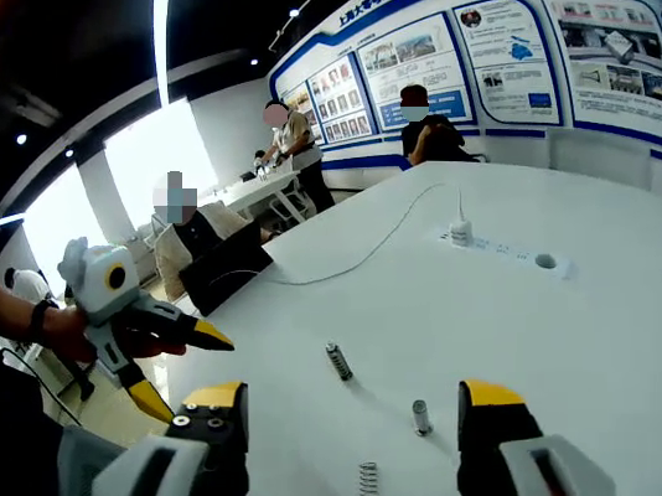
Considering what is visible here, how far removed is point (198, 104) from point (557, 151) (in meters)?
4.891

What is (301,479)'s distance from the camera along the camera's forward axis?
0.592 feet

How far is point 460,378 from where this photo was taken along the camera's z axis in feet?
0.745

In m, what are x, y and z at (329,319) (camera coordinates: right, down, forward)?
(-0.004, 0.110, 0.393)

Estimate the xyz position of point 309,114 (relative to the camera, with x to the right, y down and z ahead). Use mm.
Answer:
(-370, -2069, 3677)

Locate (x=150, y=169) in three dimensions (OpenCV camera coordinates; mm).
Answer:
(-2989, -1324, 3413)

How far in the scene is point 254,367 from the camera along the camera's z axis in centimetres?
34.7

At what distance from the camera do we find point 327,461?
193 millimetres

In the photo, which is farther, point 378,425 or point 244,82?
point 244,82

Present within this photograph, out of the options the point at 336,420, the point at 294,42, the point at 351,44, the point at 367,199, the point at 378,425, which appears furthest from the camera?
the point at 294,42

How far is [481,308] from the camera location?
0.984 ft

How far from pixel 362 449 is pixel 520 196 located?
65.8 centimetres

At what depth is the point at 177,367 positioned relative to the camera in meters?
0.397

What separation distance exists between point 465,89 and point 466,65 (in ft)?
0.748

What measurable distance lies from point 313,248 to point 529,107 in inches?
75.22

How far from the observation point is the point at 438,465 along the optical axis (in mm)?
155

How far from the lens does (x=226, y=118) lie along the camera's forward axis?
4028mm

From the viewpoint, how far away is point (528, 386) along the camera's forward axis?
17.9 cm

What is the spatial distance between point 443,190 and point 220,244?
2.064 ft

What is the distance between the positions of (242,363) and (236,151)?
4614 mm

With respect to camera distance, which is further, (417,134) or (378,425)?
(417,134)

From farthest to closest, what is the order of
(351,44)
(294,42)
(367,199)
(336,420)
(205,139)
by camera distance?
1. (205,139)
2. (294,42)
3. (351,44)
4. (367,199)
5. (336,420)
